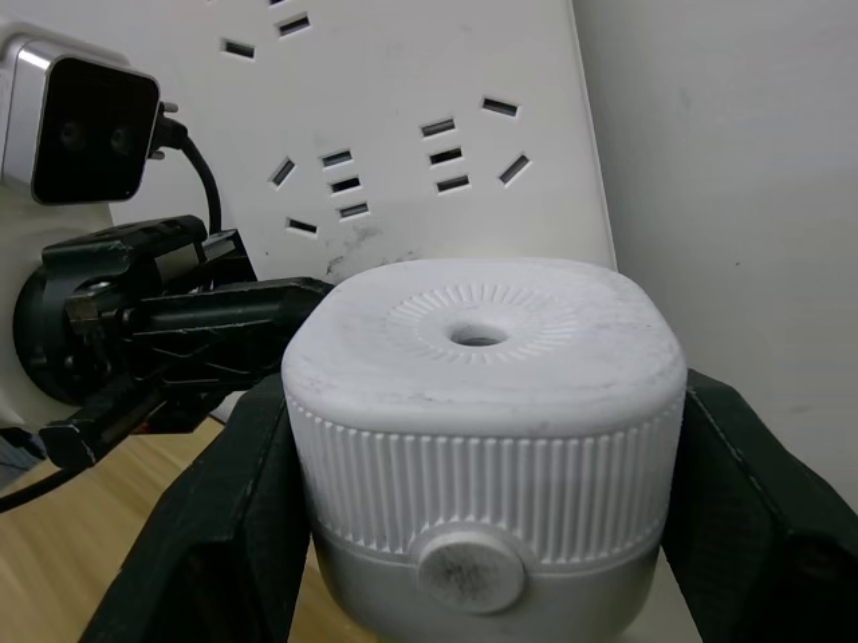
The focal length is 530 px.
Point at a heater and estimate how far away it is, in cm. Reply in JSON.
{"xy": [483, 403], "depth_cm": 6.0}
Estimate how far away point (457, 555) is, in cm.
6.3
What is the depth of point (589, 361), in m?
0.07
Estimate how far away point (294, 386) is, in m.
0.07
